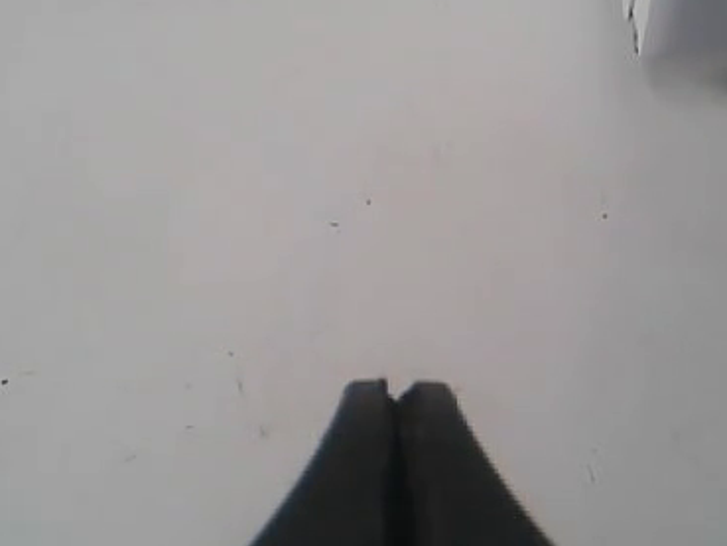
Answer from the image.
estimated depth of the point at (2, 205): 340 millimeters
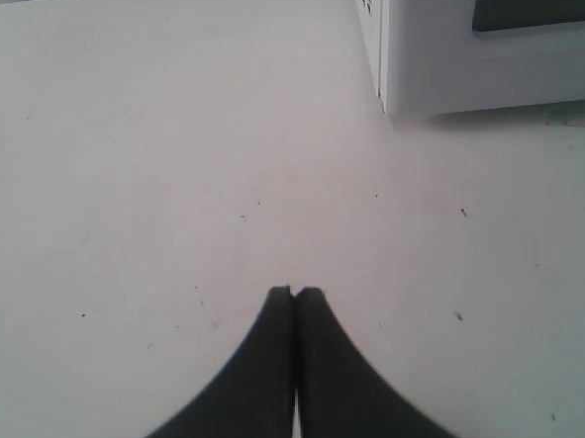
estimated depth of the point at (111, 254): 313 millimeters
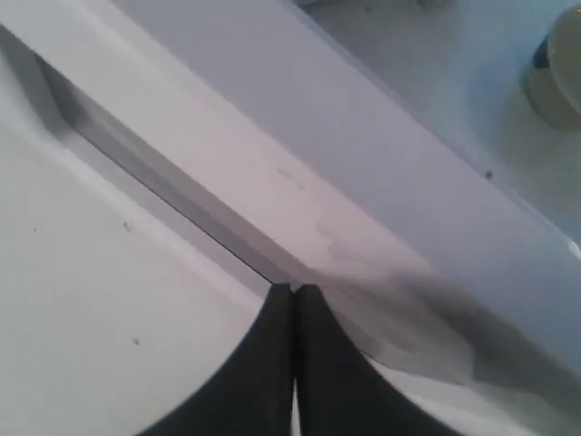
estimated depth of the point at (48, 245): 308 millimeters
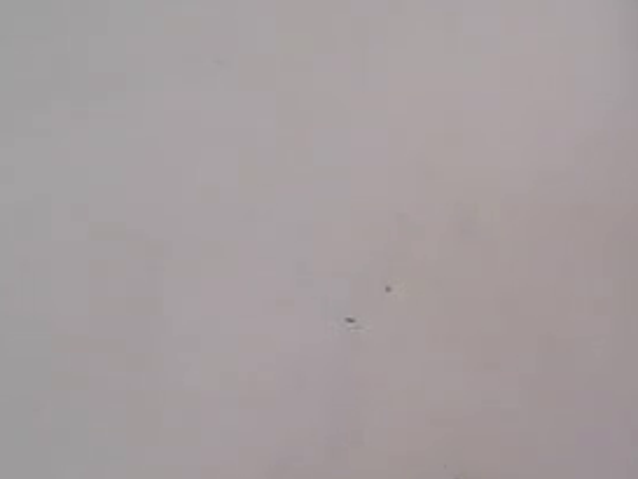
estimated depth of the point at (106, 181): 400 millimeters
